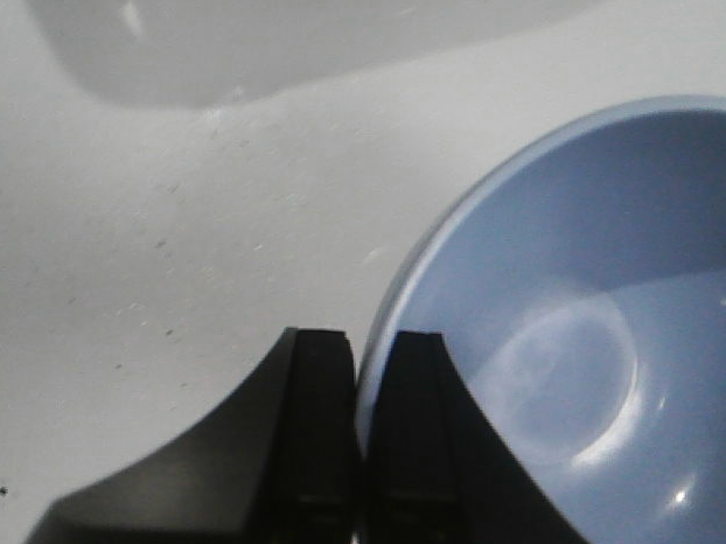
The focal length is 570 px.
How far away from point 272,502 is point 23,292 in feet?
0.706

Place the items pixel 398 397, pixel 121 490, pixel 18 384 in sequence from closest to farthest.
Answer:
pixel 121 490 → pixel 398 397 → pixel 18 384

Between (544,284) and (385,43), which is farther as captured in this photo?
(385,43)

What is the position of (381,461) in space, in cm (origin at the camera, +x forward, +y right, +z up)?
(8.0, 0.2, -2.6)

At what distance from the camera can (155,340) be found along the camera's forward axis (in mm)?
246

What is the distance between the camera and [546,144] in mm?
124

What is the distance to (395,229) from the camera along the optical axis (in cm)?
25.4

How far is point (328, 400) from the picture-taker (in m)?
0.094

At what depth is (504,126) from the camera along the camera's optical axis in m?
0.260

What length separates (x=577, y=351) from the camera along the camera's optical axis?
158 mm

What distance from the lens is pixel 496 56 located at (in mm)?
260

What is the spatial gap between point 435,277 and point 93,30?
20.5 centimetres

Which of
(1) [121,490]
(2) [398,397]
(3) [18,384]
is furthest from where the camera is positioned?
(3) [18,384]

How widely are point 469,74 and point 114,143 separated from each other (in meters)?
0.161

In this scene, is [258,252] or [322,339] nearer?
[322,339]

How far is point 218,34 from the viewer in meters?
0.251

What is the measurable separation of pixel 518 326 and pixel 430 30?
163 mm

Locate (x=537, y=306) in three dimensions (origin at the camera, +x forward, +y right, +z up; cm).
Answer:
(15.3, 4.6, -0.9)

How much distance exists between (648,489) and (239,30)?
0.761ft

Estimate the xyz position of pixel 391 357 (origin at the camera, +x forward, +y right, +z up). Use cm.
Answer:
(10.7, 0.5, -1.6)

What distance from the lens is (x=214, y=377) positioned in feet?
0.813

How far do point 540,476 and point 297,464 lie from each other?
10.2 cm

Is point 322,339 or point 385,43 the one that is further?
point 385,43
